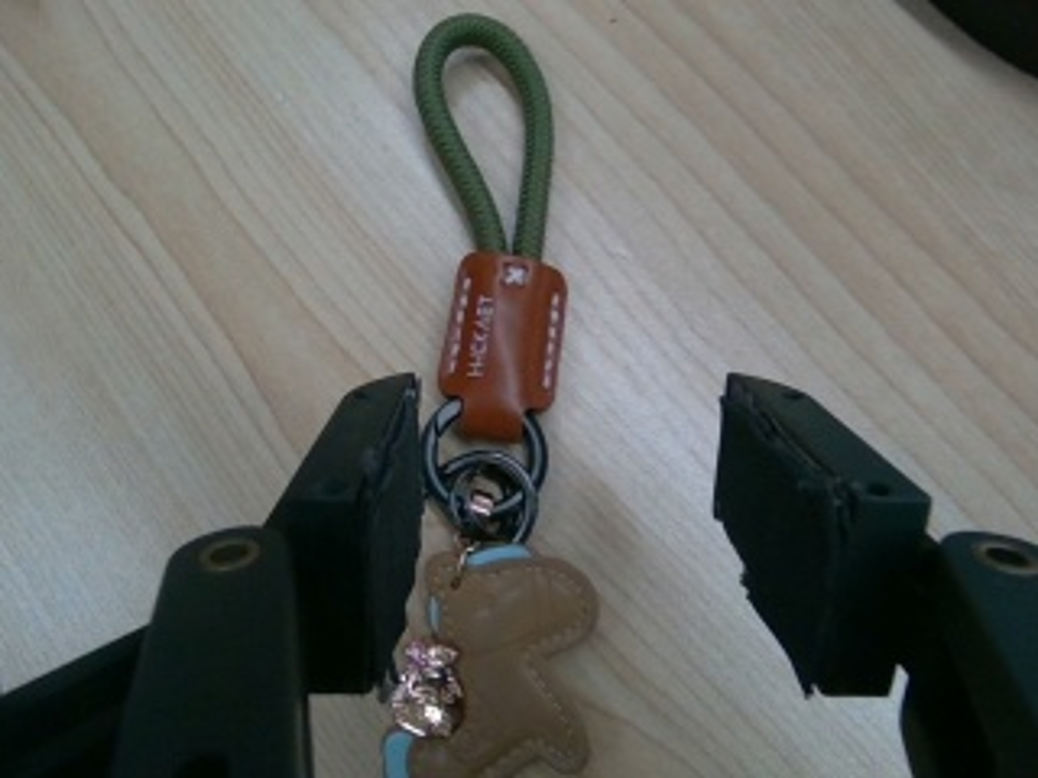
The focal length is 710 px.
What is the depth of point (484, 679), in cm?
14.0
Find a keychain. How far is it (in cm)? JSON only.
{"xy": [484, 721], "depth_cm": 14.0}
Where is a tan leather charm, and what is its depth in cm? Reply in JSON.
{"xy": [520, 611], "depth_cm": 14.1}
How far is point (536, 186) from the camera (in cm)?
16.3
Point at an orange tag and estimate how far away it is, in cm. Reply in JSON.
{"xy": [501, 361], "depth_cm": 14.9}
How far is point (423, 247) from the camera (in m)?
0.17
